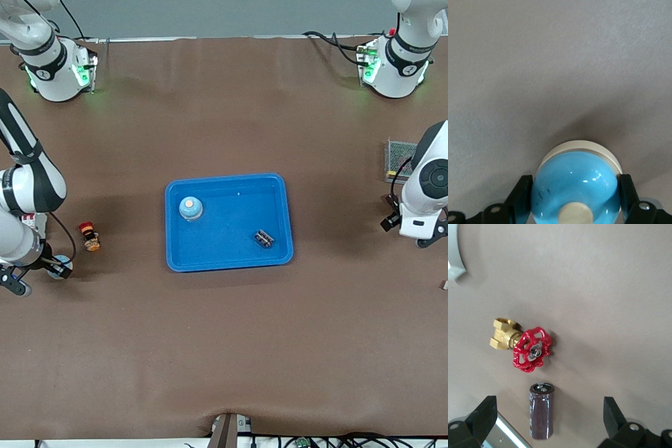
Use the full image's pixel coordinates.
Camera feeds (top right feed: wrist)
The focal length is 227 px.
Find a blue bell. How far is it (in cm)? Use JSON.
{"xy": [571, 178], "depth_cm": 13.0}
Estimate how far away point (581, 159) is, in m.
0.139
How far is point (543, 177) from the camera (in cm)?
13.7
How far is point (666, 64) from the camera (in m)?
0.157
